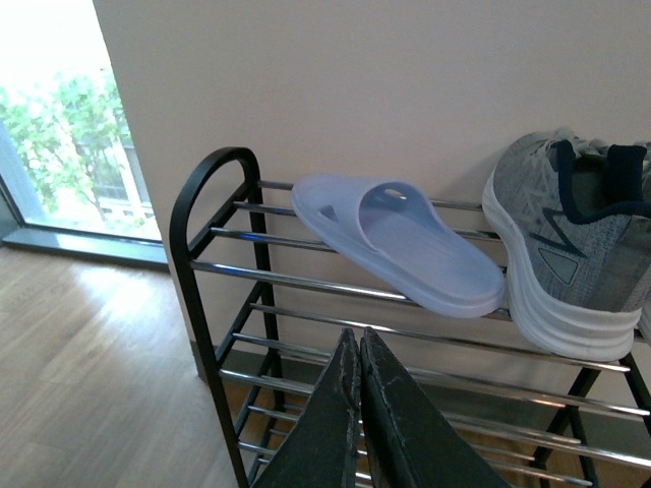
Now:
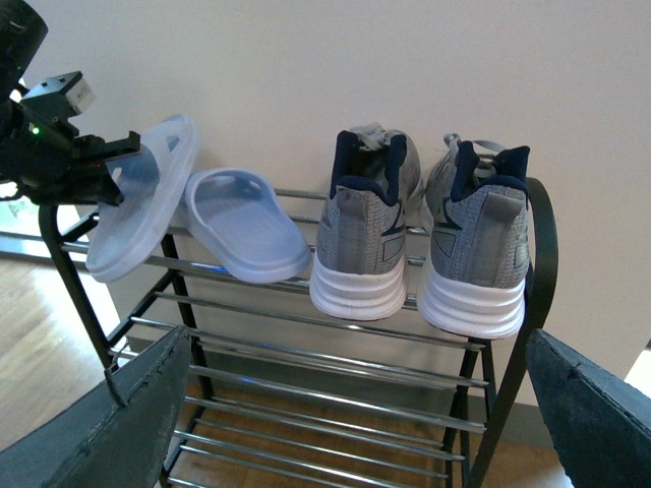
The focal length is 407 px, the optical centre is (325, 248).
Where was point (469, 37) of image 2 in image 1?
[484, 23]
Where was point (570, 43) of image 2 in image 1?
[595, 30]
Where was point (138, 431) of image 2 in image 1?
on the gripper
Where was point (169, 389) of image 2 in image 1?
on the gripper
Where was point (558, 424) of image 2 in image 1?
on the gripper
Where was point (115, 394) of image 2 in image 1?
on the gripper
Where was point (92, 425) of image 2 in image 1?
on the gripper
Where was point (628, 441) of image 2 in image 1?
on the gripper
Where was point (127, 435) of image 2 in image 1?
on the gripper
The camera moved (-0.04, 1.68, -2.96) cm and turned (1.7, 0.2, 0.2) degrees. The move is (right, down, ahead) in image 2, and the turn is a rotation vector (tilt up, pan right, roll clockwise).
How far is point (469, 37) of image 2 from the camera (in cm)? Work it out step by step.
Same point in image 1: (484, 23)
Lens distortion: small
Corrected for the turn = (484, 23) rotated by (-1.7, -0.2, -0.2) degrees = (479, 38)
Parallax in x = 479 − 469 = 10 px
Pixels from centre = 479 − 325 = 154 px
Depth = (focal length × move right − pixels from centre × move ahead) ÷ parallax = (407 × (-0.04) − 154 × (-2.96)) ÷ 10 = (-16.28 − (-455.84)) ÷ 10 = 439.56 ÷ 10 = 44.0 cm
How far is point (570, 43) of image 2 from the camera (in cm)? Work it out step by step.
Same point in image 1: (595, 30)
Lens distortion: small
Corrected for the turn = (595, 30) rotated by (-1.7, -0.2, -0.2) degrees = (588, 45)
Parallax in x = 588 − 570 = 18 px
Pixels from centre = 588 − 325 = 263 px
Depth = (focal length × move right − pixels from centre × move ahead) ÷ parallax = (407 × (-0.04) − 263 × (-2.96)) ÷ 18 = (-16.28 − (-778.48)) ÷ 18 = 762.2 ÷ 18 = 42.3 cm
